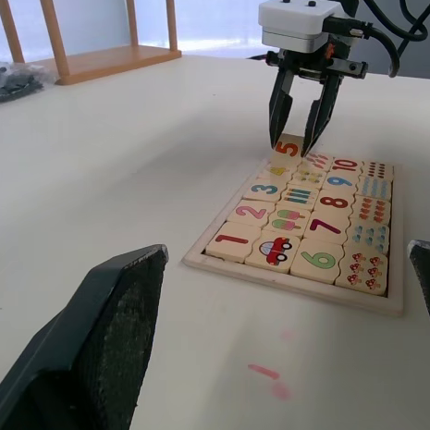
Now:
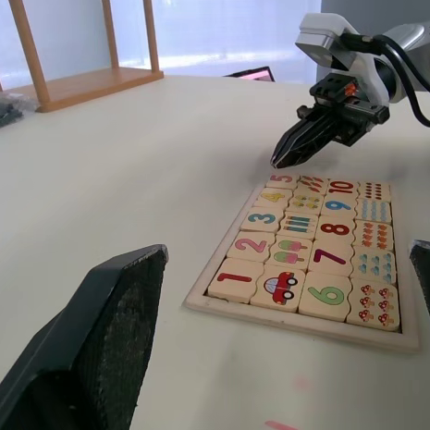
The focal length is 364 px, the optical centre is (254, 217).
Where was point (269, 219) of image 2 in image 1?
[271, 190]
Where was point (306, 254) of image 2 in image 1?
[303, 223]
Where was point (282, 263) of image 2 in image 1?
[279, 229]
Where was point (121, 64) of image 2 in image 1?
[141, 42]
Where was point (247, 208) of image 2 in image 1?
[251, 179]
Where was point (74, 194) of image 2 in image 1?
[87, 160]
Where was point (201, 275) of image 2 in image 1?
[201, 236]
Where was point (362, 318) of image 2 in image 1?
[351, 282]
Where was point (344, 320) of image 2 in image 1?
[333, 282]
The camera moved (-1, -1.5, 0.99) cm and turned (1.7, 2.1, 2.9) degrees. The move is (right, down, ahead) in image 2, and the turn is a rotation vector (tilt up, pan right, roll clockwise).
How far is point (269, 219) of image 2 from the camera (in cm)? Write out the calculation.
Same point in image 1: (271, 190)
Lens distortion: small
Corrected for the turn = (271, 190) rotated by (-1.7, -2.1, -2.9) degrees = (257, 200)
Parallax in y = 200 - 219 = -19 px
Pixels from centre = 200 - 217 = -17 px
Depth = (focal length * move down - pixels from centre * move ahead) / parallax = (364 * (-1.5) - (-17) * 0.99) / (-19) = (-546 - (-16.83)) / (-19) = -529.17 / (-19) = 27.9 cm
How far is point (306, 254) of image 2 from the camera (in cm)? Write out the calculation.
Same point in image 1: (303, 223)
Lens distortion: small
Corrected for the turn = (303, 223) rotated by (-1.7, -2.1, -2.9) degrees = (290, 232)
Parallax in y = 232 - 254 = -22 px
Pixels from centre = 232 - 217 = 15 px
Depth = (focal length * move down - pixels from centre * move ahead) / parallax = (364 * (-1.5) - 15 * 0.99) / (-22) = (-546 - 14.85) / (-22) = -560.85 / (-22) = 25.5 cm
